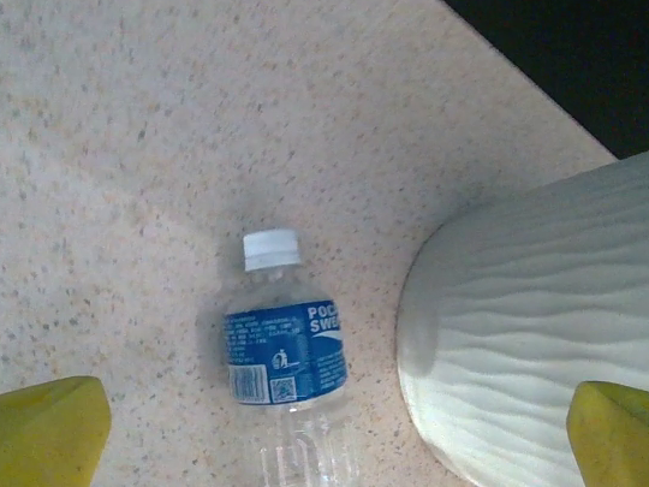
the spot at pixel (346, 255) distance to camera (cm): 32.5
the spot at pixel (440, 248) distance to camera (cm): 32.9
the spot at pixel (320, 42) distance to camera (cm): 33.6
